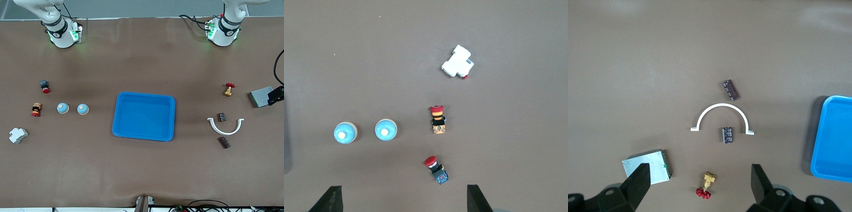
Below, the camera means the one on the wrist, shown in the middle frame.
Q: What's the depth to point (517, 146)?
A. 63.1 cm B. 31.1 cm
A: A
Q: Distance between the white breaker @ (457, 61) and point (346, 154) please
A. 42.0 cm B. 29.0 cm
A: A
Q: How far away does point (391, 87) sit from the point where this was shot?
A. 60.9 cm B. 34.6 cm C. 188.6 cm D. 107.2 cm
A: A
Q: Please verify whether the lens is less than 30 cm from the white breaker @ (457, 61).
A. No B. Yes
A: A
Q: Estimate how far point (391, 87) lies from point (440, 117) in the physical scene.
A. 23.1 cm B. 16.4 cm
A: B
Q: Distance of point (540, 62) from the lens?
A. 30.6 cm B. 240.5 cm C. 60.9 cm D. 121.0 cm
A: C
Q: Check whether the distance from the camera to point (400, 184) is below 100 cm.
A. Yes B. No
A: A
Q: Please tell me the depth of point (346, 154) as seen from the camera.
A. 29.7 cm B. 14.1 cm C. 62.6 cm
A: C
